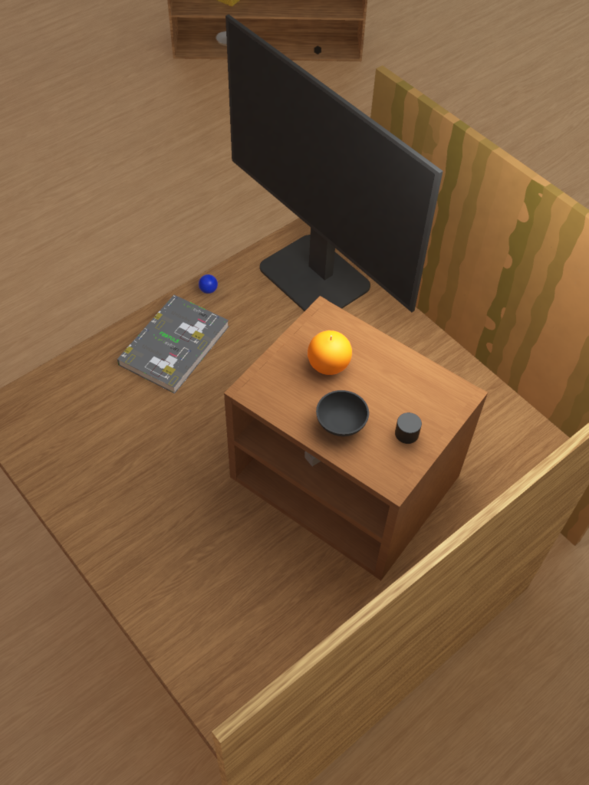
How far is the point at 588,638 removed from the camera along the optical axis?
222.4cm

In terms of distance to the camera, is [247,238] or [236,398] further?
[247,238]

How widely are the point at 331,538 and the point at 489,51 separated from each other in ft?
8.80

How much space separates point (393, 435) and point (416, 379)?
0.401ft

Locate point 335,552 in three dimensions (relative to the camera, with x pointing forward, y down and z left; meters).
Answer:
(1.647, 0.294, -0.075)

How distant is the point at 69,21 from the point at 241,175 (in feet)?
3.87

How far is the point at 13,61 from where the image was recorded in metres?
3.52

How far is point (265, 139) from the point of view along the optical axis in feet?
6.16

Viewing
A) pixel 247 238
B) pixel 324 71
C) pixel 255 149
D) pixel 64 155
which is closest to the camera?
pixel 255 149

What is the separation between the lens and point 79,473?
173.0 centimetres

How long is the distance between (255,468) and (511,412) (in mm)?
542

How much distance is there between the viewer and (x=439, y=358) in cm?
191.2

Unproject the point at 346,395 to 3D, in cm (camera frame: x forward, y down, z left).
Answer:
(147.8, 0.6, -8.5)

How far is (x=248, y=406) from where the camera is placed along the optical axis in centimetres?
148.8

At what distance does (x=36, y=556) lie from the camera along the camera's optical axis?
2.32 meters

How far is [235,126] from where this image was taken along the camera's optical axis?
194.5 cm

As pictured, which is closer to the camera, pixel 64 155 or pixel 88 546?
pixel 88 546

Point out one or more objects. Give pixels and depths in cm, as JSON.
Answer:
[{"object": "book", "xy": [173, 343], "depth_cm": 189.1}, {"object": "bowl", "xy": [342, 412], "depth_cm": 148.0}]
